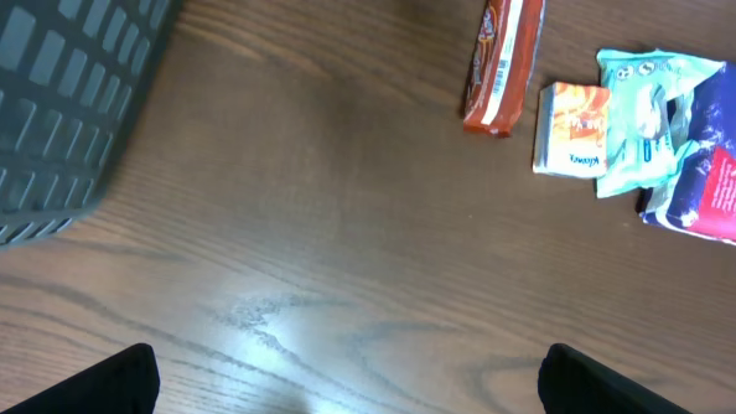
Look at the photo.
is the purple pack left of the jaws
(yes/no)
no

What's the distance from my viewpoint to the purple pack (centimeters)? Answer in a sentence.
The purple pack is at a depth of 30.6 centimetres.

